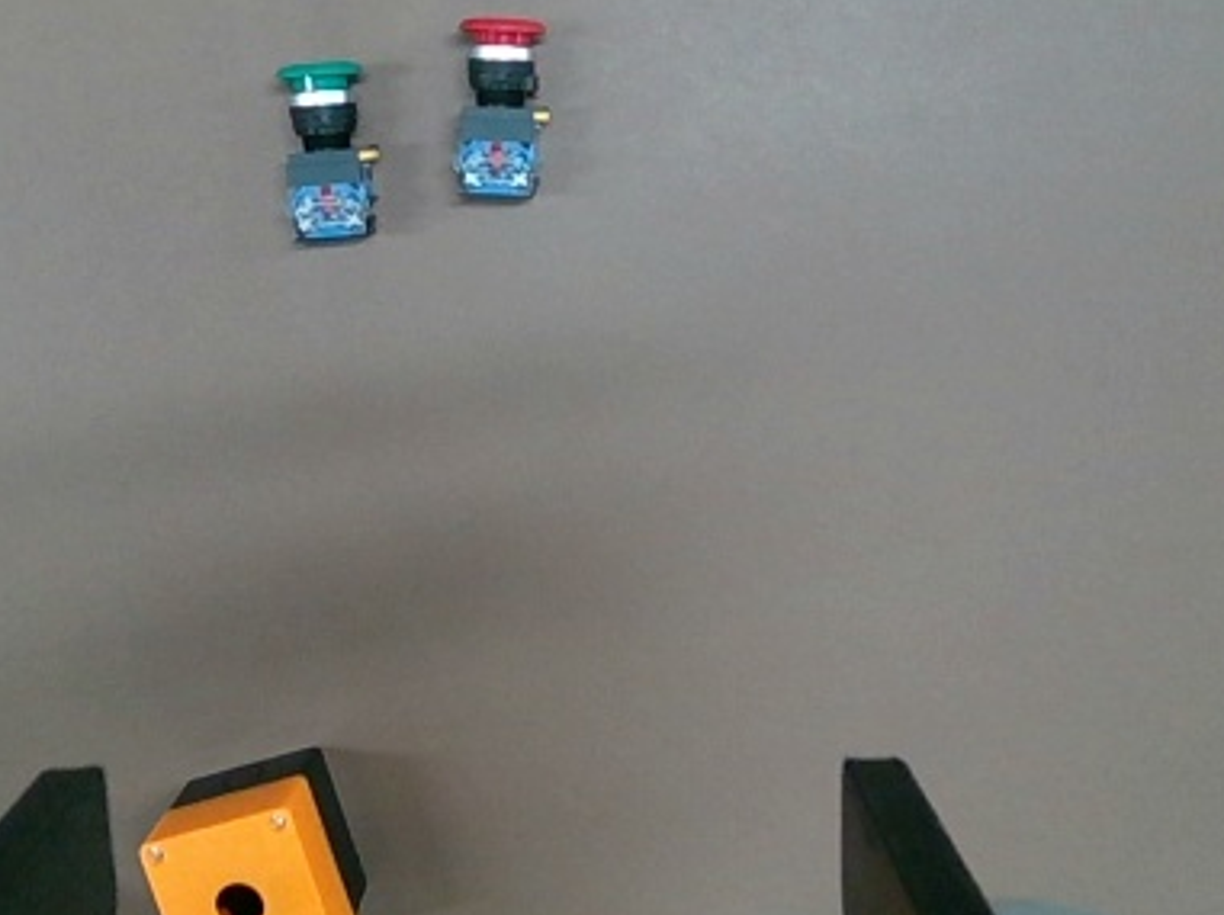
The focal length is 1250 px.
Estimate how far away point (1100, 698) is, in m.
0.581
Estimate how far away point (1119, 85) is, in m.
0.550
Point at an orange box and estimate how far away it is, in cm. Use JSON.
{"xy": [248, 874], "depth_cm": 54.5}
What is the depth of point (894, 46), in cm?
55.3
